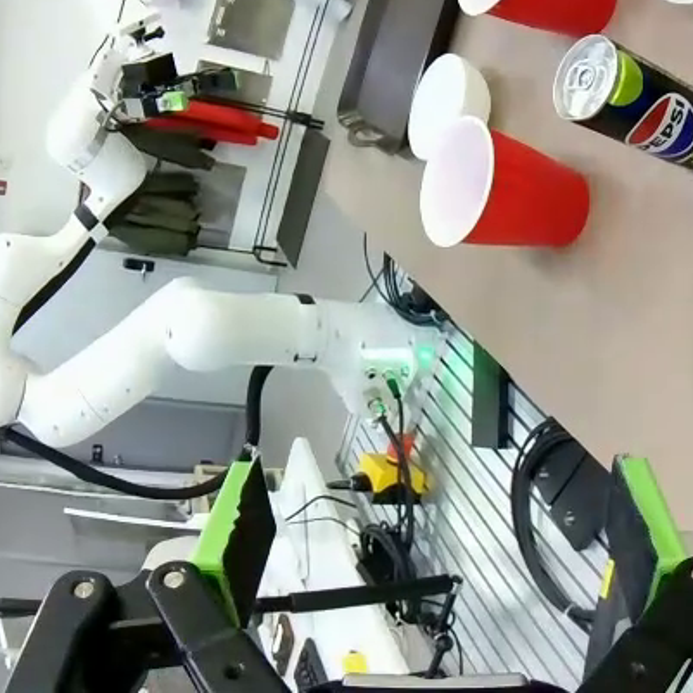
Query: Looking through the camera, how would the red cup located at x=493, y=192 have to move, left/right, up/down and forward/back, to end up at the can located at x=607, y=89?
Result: Right 5.0 centimetres; up 4.0 centimetres; back 10.9 centimetres
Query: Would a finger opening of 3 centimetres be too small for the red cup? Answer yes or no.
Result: Yes
